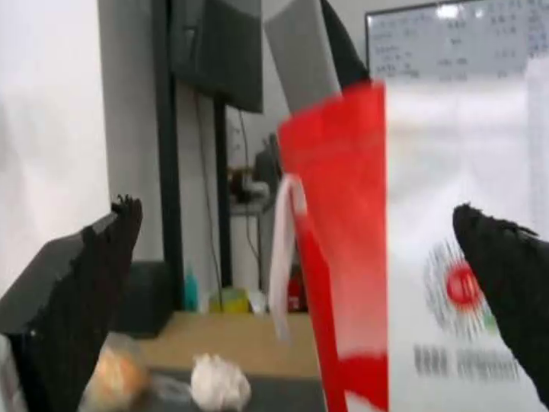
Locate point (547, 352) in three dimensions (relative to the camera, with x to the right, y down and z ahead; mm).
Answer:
(66, 26, 89)

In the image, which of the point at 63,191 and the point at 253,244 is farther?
the point at 253,244

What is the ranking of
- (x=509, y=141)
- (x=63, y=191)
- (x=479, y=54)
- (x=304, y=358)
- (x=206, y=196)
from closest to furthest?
(x=509, y=141) < (x=304, y=358) < (x=63, y=191) < (x=206, y=196) < (x=479, y=54)

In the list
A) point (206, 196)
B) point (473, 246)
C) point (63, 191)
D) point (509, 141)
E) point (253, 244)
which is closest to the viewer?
point (473, 246)

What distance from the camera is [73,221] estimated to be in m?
0.87

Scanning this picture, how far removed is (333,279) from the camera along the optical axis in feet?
0.89

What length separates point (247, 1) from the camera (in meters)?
1.44

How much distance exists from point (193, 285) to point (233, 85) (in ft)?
1.69

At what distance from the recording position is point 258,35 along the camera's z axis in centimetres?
161.8

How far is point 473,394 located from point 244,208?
1865 millimetres

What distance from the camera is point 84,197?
86.3cm

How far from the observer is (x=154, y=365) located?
63.5cm

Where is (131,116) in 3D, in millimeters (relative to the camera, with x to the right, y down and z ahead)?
(-373, -174, 955)

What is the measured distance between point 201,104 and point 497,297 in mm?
1433

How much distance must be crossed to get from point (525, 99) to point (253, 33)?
55.42 inches

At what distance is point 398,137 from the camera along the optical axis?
23.8 centimetres

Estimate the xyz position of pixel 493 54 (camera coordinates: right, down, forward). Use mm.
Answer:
(1484, -769, 2528)

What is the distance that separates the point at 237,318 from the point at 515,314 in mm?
742

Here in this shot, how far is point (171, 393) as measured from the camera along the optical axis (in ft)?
1.78

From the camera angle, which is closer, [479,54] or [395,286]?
[395,286]

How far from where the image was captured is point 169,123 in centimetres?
95.0

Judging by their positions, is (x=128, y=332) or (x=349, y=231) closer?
(x=349, y=231)

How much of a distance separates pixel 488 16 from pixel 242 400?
108.63 inches
